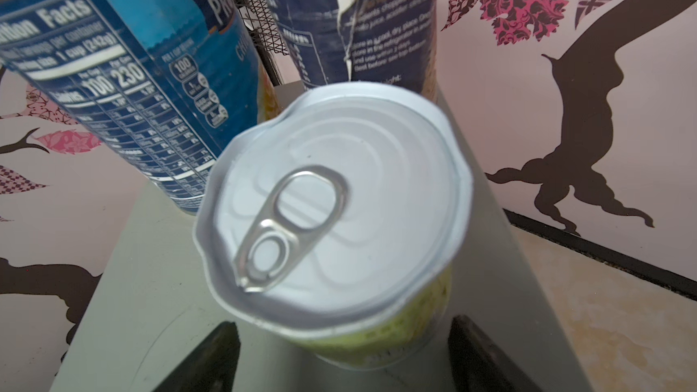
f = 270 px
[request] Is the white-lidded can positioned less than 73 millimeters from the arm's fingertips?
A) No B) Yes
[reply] B
